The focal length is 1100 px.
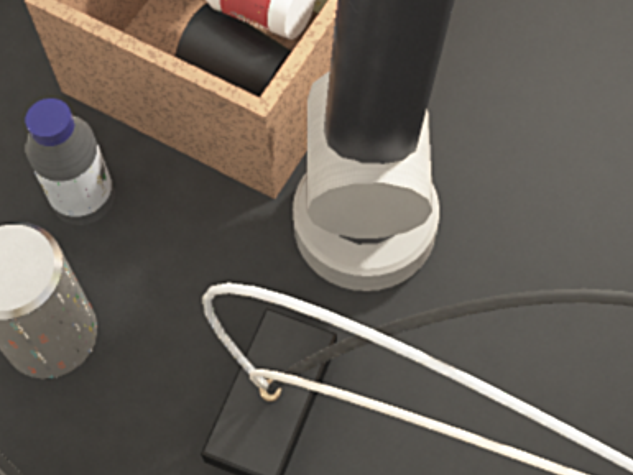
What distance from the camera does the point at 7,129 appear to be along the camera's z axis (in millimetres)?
874

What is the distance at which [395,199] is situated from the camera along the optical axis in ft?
2.276

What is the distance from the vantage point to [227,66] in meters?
0.828

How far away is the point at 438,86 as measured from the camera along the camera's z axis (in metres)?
0.883

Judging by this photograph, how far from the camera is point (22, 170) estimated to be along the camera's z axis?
2.813ft

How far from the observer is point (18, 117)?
87.8 centimetres

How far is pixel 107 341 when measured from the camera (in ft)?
2.614

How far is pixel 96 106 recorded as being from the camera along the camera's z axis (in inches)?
34.45
